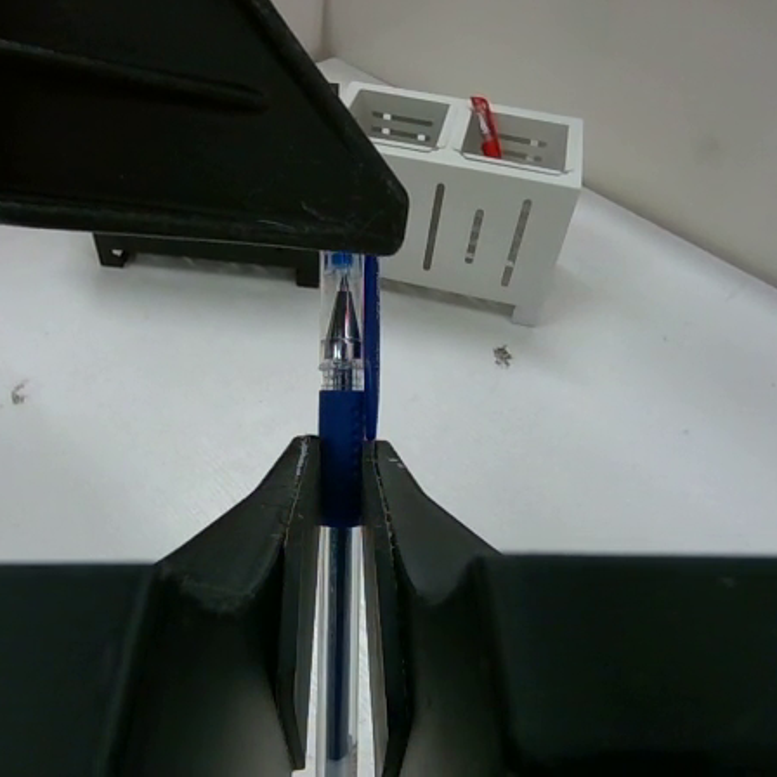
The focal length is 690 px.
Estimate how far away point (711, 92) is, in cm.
56.5
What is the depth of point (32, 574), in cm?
3.4
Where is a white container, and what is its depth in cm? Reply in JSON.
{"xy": [489, 217], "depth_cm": 49.0}
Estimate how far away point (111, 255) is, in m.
0.570
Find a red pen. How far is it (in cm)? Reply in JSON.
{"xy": [489, 136], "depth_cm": 52.5}
